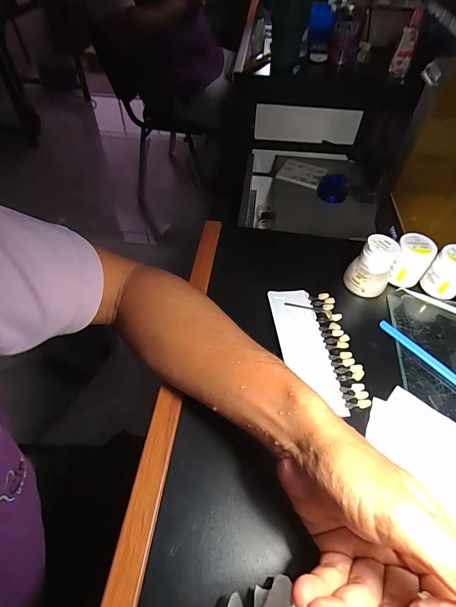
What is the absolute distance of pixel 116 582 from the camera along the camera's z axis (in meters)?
0.235

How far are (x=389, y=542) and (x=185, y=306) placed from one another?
20.9cm

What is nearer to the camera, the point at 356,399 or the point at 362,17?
the point at 356,399

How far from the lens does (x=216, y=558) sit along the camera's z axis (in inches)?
9.88

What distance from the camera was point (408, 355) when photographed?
0.357 meters

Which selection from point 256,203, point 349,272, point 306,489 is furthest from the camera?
point 256,203

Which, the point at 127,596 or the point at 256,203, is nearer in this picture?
the point at 127,596

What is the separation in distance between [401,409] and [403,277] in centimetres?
16.5

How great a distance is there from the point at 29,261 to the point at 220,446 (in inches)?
8.64

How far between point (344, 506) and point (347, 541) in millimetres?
51

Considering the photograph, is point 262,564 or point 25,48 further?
point 25,48

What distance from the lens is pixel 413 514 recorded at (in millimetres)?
164

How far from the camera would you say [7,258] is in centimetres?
24.3

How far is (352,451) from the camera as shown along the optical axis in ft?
0.638

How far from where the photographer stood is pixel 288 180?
0.911 metres

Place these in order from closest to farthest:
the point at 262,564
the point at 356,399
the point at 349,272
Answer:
the point at 262,564 → the point at 356,399 → the point at 349,272

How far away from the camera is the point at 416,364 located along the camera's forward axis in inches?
13.77

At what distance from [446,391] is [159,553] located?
29.7 cm

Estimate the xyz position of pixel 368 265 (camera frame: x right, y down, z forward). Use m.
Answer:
(0.159, -0.043, 0.384)

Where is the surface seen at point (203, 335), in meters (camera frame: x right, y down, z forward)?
(-0.020, 0.026, 0.279)

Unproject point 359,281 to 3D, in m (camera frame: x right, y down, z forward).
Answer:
(0.156, -0.026, 0.399)

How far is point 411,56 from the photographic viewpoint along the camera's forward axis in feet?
2.574

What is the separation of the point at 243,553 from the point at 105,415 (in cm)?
96.9
